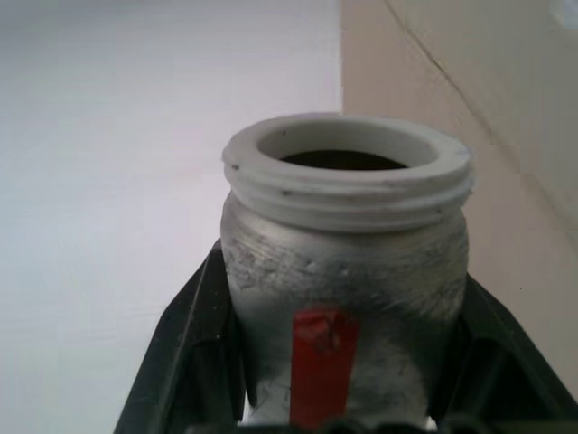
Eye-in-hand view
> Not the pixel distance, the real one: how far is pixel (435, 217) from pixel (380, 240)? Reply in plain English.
The 3D distance between pixel (435, 217) and pixel (380, 240) comes to 1.0 centimeters.
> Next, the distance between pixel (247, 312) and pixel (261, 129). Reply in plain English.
Straight-line distance, pixel (247, 312) to pixel (261, 129): 3.3 centimeters.
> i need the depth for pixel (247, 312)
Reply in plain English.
The depth of pixel (247, 312) is 6.2 centimeters.
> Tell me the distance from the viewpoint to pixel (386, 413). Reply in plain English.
Pixel (386, 413) sits 6.5 centimeters from the camera.
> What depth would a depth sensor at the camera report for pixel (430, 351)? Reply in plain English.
The depth of pixel (430, 351) is 6.3 centimeters.
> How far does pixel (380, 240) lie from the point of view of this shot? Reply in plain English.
In camera coordinates, pixel (380, 240) has a depth of 5.4 centimeters.
